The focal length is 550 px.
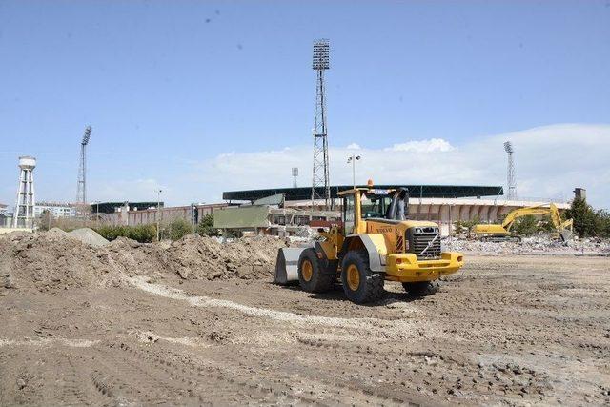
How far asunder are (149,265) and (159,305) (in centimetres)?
578

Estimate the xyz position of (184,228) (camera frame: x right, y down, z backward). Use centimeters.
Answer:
(-1178, 242, -5359)

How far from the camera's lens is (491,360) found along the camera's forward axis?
7.09m

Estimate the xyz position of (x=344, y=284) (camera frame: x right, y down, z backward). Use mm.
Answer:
(919, 1883, -12750)

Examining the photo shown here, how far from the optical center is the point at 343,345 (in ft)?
26.6

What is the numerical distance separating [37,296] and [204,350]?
7313 millimetres

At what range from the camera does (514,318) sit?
10.2 m

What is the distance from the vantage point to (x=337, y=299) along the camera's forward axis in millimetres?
13117

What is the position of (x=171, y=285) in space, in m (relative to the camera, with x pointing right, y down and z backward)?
(-3.96, 2.42, -16.20)

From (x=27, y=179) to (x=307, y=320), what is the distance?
7908cm

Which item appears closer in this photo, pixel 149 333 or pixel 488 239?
pixel 149 333

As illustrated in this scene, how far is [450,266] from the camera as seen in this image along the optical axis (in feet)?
39.3

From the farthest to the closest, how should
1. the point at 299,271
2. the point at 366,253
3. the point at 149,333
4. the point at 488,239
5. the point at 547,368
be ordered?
the point at 488,239
the point at 299,271
the point at 366,253
the point at 149,333
the point at 547,368

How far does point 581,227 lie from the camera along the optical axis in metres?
49.0

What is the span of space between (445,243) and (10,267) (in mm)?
31209

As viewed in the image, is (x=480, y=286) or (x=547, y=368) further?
(x=480, y=286)

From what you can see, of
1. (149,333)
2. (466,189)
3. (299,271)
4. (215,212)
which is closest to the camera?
(149,333)

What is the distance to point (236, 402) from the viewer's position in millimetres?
5434

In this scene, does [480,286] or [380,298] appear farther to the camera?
[480,286]

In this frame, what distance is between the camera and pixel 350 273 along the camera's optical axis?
12602mm

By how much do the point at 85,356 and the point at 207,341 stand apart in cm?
180

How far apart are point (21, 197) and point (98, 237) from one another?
57924 millimetres

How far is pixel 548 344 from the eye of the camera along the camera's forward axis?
8.05 meters
